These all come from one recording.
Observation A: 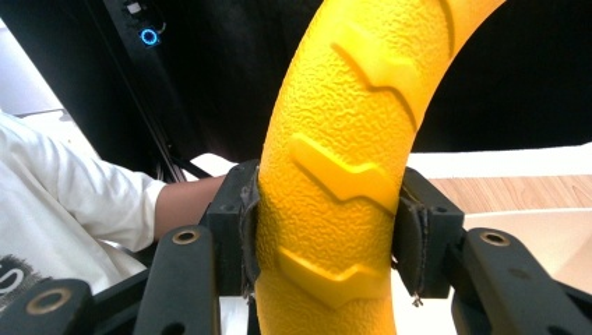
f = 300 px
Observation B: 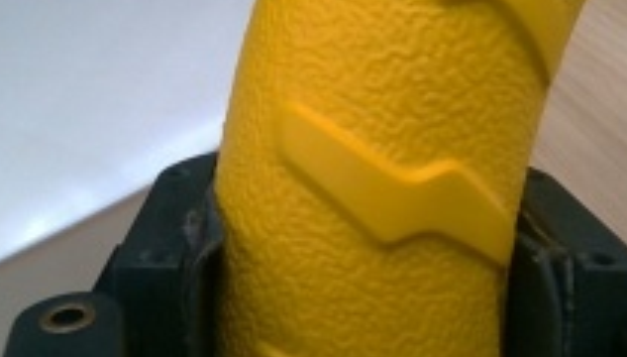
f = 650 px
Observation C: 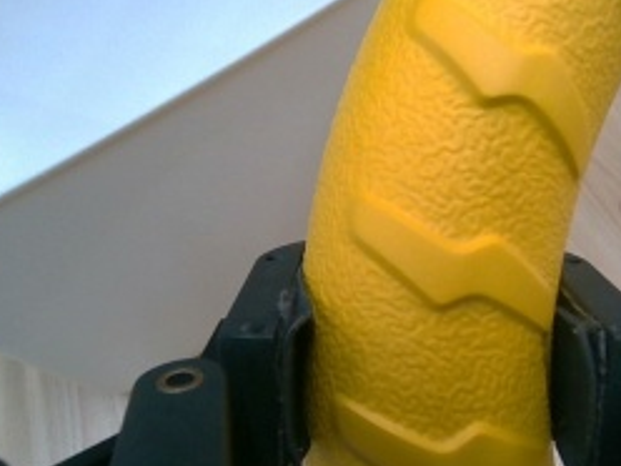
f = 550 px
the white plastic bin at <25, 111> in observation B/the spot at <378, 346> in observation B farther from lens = white plastic bin at <25, 111> in observation B
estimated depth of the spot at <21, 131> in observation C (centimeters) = 33.2
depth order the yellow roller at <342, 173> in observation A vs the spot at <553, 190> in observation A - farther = spot at <553, 190> in observation A
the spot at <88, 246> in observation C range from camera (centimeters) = 19.5
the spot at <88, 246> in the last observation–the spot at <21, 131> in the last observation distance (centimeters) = 17.4
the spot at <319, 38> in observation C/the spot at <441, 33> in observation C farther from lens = spot at <319, 38> in observation C
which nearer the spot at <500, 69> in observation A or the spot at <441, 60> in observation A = spot at <441, 60> in observation A
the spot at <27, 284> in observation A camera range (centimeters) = 31.7
